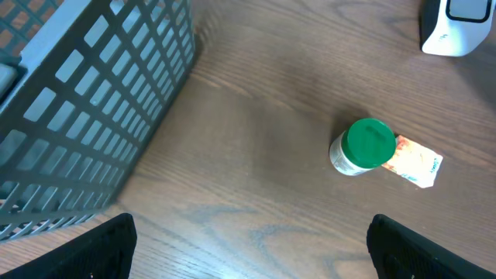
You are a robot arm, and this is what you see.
Relative to the end effector, the jar falls on the right.
In this image, the depth of the jar is roughly 33.0 centimetres.
